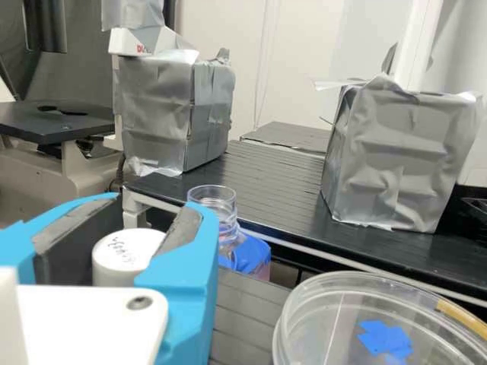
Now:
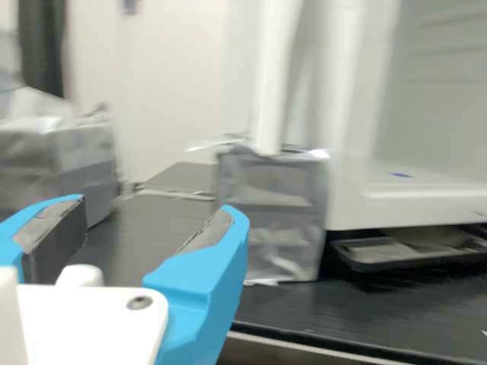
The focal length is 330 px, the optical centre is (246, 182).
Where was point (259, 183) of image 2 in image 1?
[393, 123]
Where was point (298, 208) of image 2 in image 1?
[431, 154]
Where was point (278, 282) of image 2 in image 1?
[394, 229]
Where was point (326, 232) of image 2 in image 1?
[454, 185]
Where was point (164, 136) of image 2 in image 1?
[258, 99]
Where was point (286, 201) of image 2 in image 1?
[419, 146]
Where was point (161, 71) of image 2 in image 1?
[263, 33]
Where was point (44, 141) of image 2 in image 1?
[187, 73]
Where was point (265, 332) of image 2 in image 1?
[387, 266]
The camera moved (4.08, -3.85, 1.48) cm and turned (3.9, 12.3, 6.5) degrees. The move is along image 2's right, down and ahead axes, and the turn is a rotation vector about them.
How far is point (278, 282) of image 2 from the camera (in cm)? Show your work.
In image 1: (394, 229)
Lens distortion: small
Without the rotation = (394, 229) rotated by (-3.9, -12.3, -6.5) degrees = (322, 236)
Shift in y = 236 − 282 = -46 px
Pixels from centre = 236 − 182 = 54 px
Depth = (focal length × move down − pixels from centre × move ahead) / shift = (330 × (-3.85) − 54 × 1.48) / (-46) = (-1270.5 − 79.92) / (-46) = -1350.42 / (-46) = 29.4 cm
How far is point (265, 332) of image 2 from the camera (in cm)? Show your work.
In image 1: (387, 266)
Lens distortion: small
Without the rotation = (387, 266) rotated by (-3.9, -12.3, -6.5) degrees = (320, 272)
Shift in y = 272 − 332 = -60 px
Pixels from centre = 272 − 182 = 90 px
Depth = (focal length × move down − pixels from centre × move ahead) / shift = (330 × (-3.85) − 90 × 1.48) / (-60) = (-1270.5 − 133.2) / (-60) = -1403.7 / (-60) = 23.4 cm
